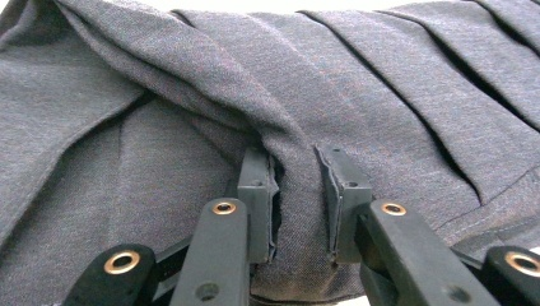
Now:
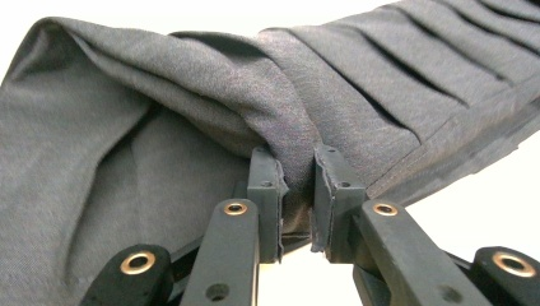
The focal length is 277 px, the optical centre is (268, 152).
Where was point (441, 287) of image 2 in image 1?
on the gripper
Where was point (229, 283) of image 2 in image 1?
on the gripper
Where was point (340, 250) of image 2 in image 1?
on the gripper
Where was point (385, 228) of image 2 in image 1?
on the gripper
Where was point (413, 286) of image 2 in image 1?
on the gripper
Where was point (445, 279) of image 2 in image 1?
on the gripper
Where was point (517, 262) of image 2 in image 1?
on the gripper
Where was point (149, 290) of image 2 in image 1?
on the gripper
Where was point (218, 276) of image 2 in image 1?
on the gripper
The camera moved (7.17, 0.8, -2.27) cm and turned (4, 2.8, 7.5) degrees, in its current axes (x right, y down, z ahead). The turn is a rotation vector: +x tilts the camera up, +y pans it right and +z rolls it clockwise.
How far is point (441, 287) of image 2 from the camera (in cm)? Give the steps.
Same point in image 1: it moves with the camera, so can't triangulate
Depth by eye ≈ 4.9 cm
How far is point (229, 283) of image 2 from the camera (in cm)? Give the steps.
Same point in image 1: it moves with the camera, so can't triangulate
Depth by eye ≈ 5.0 cm
